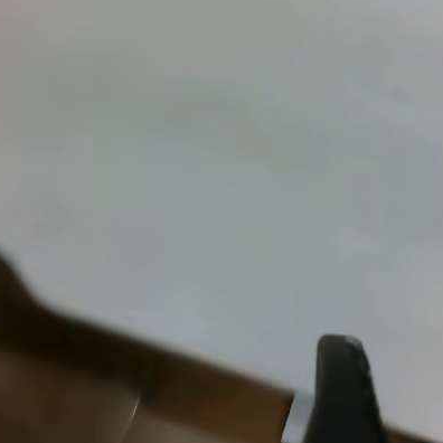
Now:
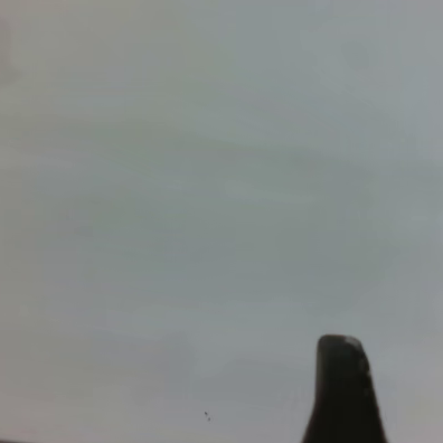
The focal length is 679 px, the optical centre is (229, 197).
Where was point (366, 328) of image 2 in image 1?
[438, 272]
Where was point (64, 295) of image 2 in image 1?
[150, 185]
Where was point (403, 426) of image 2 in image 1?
out of view
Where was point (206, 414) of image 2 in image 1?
[267, 322]
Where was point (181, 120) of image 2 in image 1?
[291, 26]
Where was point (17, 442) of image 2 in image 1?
[91, 312]
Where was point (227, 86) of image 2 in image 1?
out of view
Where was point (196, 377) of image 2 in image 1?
[263, 286]
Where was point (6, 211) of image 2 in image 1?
[106, 93]
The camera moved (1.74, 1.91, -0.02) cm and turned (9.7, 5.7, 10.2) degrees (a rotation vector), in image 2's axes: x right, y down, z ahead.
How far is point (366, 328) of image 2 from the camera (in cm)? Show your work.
In image 1: (438, 272)
Lens distortion: small
Without the rotation = (438, 272) rotated by (-9.7, -5.7, -10.2) degrees = (391, 355)
Parallax in y = 355 - 328 = 27 px
Pixels from centre = 355 - 197 = 158 px
Depth = (focal length * move down - pixels from centre * move ahead) / parallax = (679 * 1.91 - 158 * (-0.02)) / 27 = (1296.89 - (-3.16)) / 27 = 1300.05 / 27 = 48.1 cm
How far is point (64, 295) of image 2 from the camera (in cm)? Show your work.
In image 1: (150, 185)
Lens distortion: small
Without the rotation = (150, 185) rotated by (-9.7, -5.7, -10.2) degrees = (89, 322)
Parallax in y = 322 - 295 = 27 px
Pixels from centre = 322 - 197 = 125 px
Depth = (focal length * move down - pixels from centre * move ahead) / parallax = (679 * 1.91 - 125 * (-0.02)) / 27 = (1296.89 - (-2.5)) / 27 = 1299.39 / 27 = 48.1 cm
